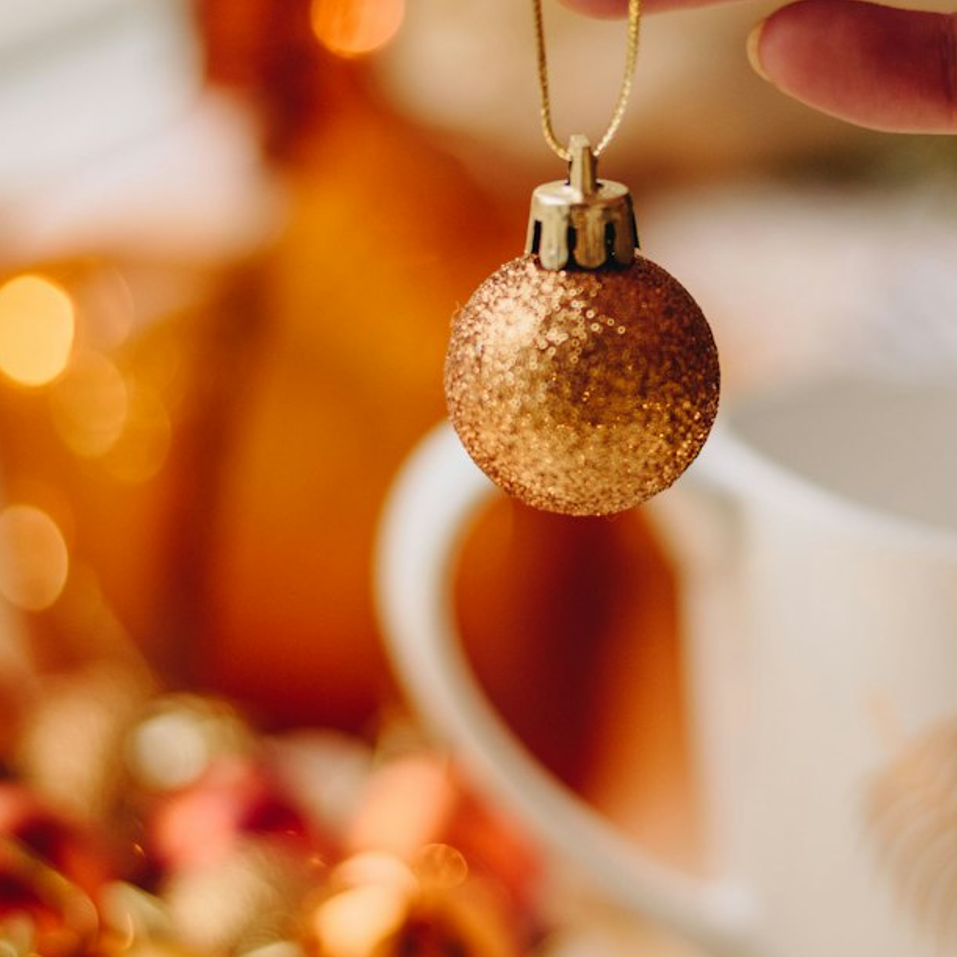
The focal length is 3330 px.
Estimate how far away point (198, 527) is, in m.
0.600
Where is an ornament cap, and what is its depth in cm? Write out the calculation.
Position in the image: (581, 220)
Edges: (572, 135), (588, 268)
Size in pixels = √((588 - 572)² + (268 - 135)²) = 134 px
Actual size ≈ 1.4 cm
Distance from the camera = focal length × actual size / size in pixels = 3330 × 1.4 / 134 = 34.8 cm
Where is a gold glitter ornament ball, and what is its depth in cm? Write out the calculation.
Position in the image: (581, 384)
Edges: (445, 371), (719, 395)
Size in pixels = √((719 - 445)² + (395 - 371)²) = 275 px
Actual size ≈ 2.8 cm
Distance from the camera = focal length × actual size / size in pixels = 3330 × 2.8 / 275 = 33.9 cm
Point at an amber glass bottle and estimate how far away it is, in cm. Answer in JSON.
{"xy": [284, 375], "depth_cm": 59.4}
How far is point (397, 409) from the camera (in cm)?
59.4
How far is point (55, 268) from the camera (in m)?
0.595
